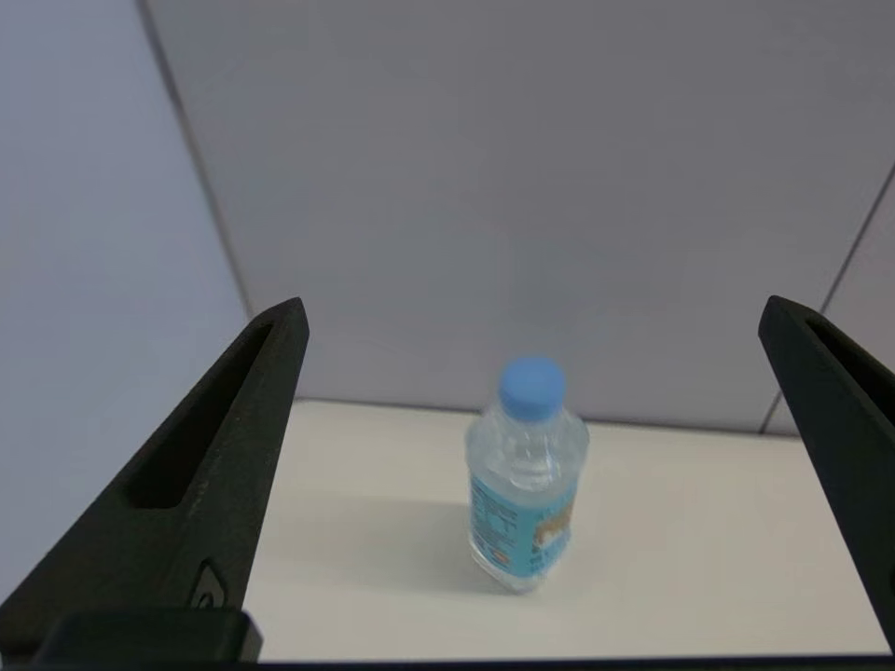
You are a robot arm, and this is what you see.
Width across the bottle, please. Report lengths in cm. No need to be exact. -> 6 cm
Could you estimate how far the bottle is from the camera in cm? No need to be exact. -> 31 cm
